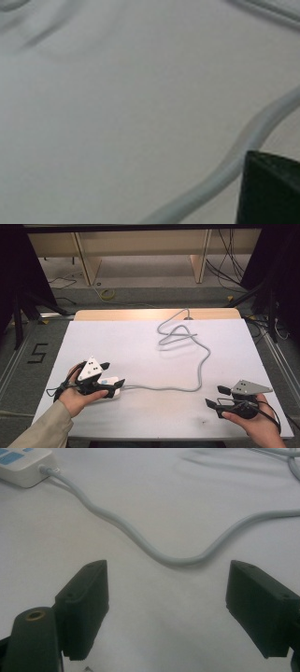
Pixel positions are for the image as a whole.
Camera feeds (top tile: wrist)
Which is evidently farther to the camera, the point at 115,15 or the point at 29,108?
the point at 115,15

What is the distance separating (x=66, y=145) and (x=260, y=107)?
125 mm

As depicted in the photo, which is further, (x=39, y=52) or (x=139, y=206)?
(x=39, y=52)

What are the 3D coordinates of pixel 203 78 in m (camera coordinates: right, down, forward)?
(0.033, -0.022, 0.315)

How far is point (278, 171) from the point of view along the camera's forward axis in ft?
0.302

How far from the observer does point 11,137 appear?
259 millimetres

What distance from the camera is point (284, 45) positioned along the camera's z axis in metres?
0.349

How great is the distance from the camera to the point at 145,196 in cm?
24.0

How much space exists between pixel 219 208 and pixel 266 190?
15.1cm

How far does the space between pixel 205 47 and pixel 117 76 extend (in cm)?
7.1

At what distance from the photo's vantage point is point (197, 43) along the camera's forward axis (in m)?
0.343

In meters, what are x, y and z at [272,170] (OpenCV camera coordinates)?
(0.023, 0.012, 0.093)

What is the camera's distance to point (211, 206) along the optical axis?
240 mm

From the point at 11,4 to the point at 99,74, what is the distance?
0.109 metres

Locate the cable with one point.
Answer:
[266,116]

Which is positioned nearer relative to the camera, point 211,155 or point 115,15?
point 211,155

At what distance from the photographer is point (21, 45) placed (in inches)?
12.78

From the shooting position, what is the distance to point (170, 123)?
0.924 feet
